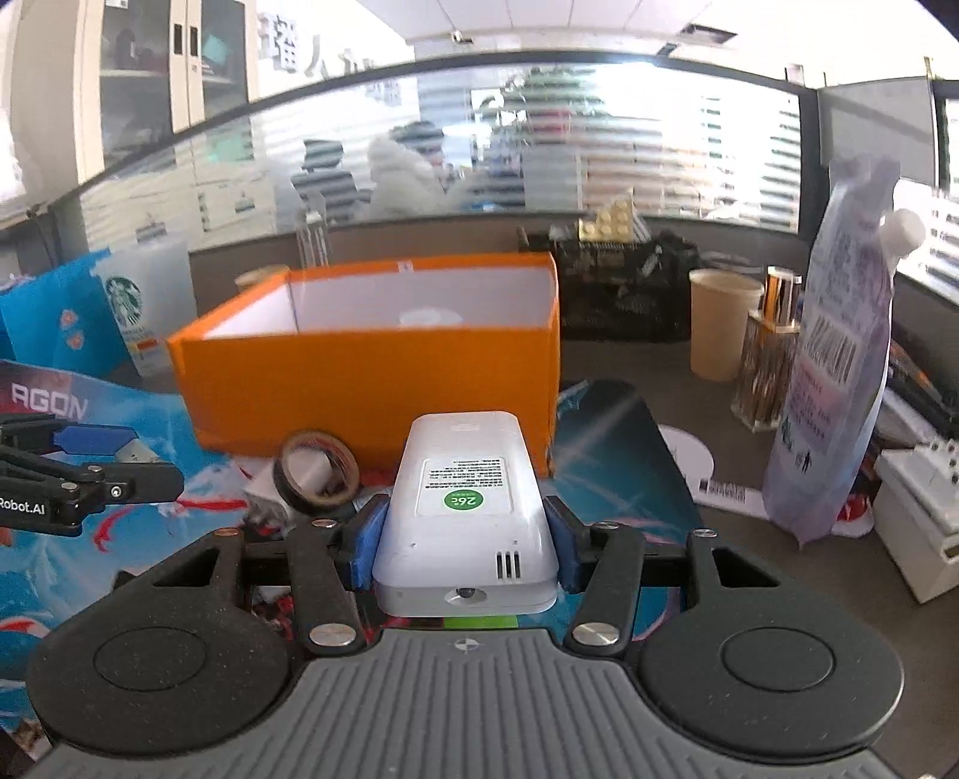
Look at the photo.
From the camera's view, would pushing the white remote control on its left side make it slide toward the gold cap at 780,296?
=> Yes.
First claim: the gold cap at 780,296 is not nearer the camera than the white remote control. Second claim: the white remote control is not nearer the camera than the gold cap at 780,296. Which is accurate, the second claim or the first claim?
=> The first claim.
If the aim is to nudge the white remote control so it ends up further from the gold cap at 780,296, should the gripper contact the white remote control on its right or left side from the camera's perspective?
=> Right.
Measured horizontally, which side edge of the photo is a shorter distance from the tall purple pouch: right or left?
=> Right.
